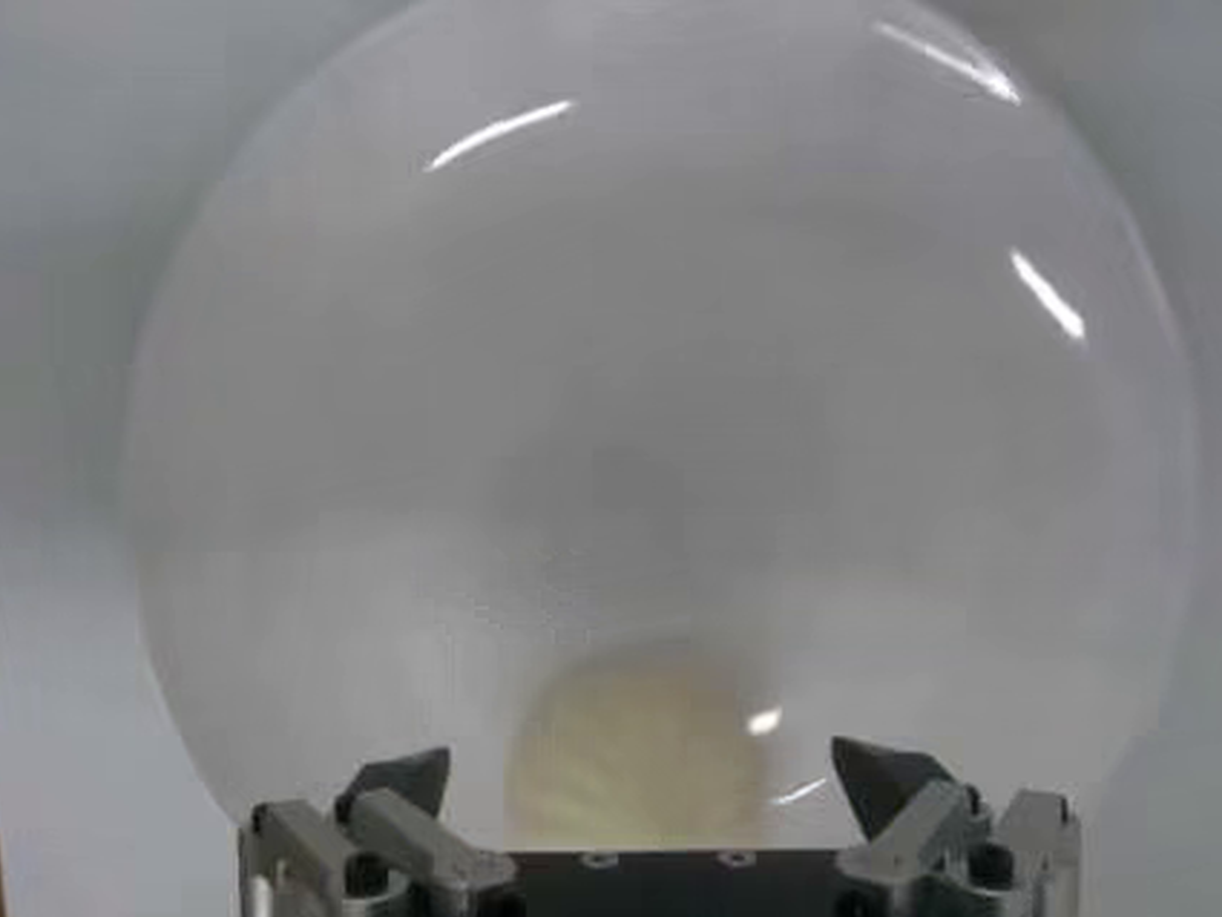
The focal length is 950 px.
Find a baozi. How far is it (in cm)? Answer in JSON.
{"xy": [648, 748], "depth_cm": 30.1}
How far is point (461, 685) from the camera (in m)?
0.296
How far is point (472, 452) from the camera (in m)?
0.287
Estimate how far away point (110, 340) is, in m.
0.281
